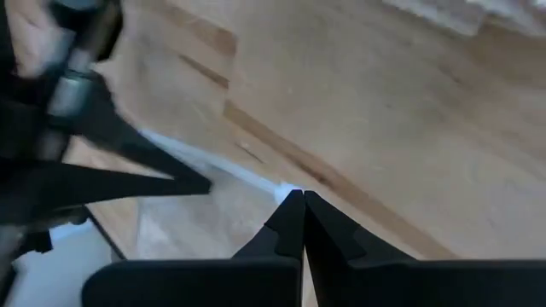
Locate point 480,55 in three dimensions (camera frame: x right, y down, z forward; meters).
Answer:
(0.058, -0.029, 0.078)

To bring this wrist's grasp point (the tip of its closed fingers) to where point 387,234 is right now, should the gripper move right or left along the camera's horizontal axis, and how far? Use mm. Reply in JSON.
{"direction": "right", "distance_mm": 33}

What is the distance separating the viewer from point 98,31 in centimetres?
14.2

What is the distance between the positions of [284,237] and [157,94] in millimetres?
157

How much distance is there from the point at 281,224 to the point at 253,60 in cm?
8.4

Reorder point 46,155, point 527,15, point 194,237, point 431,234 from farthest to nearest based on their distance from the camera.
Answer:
point 194,237 → point 46,155 → point 431,234 → point 527,15

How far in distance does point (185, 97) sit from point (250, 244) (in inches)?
5.00

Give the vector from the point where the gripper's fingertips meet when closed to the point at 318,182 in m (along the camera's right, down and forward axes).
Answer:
(0.008, -0.006, 0.015)

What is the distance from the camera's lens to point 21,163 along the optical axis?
114 mm

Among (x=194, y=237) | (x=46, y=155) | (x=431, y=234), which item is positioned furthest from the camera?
(x=194, y=237)

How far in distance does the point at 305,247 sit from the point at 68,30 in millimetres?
148

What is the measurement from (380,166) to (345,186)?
1.8 centimetres

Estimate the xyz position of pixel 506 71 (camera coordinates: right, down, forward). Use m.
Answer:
(0.063, -0.023, 0.076)

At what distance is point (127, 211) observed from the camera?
271 mm

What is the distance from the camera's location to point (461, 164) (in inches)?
3.48

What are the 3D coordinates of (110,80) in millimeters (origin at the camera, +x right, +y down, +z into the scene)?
(-137, -60, 222)

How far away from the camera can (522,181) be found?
80 millimetres

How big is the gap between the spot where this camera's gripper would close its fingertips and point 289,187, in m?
0.027

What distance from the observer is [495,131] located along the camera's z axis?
0.081m

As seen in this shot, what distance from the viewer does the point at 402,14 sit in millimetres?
87

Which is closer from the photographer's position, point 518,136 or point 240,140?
point 518,136

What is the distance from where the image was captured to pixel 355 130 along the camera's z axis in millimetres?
107

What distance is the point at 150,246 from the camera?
0.259 meters

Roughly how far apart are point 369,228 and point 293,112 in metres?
0.059

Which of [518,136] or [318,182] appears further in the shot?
[318,182]

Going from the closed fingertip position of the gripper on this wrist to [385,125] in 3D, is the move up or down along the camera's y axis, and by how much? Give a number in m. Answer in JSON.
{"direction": "up", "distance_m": 0.029}

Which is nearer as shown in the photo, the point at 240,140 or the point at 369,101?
the point at 369,101
